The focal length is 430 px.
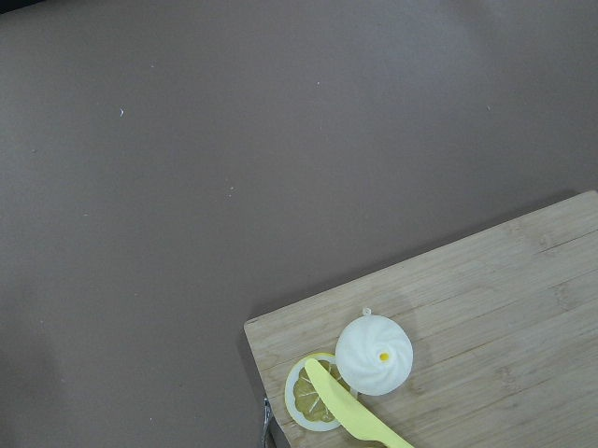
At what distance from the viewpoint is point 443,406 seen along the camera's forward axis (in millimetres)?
348

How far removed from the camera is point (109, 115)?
0.395 meters

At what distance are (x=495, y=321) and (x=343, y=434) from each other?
15.5cm

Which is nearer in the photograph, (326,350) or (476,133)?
(326,350)

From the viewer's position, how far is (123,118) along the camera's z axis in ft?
1.295

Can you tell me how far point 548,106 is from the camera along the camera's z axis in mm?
410

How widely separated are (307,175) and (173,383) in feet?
0.691

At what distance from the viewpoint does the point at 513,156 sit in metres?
0.401

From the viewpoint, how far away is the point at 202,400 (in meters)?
0.358

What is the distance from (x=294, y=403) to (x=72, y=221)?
0.244 metres

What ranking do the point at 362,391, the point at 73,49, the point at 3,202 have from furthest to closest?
the point at 73,49, the point at 3,202, the point at 362,391

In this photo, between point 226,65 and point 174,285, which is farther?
point 226,65

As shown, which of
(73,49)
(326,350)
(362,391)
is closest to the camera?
(362,391)

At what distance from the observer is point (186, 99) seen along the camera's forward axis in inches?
15.73

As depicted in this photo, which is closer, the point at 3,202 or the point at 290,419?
the point at 290,419

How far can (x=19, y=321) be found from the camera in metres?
0.364

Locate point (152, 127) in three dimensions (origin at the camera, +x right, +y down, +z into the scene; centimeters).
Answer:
(-13.3, -9.0, 39.4)

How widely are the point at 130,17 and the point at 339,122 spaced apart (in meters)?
0.223

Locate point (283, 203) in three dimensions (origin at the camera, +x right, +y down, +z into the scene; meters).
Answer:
(-0.014, -0.021, 0.387)

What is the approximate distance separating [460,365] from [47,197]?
380 millimetres

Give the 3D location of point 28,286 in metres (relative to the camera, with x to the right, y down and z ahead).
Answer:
(-0.230, 0.051, 0.369)

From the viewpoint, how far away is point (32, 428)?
1.150 feet

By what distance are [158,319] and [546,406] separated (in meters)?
0.327
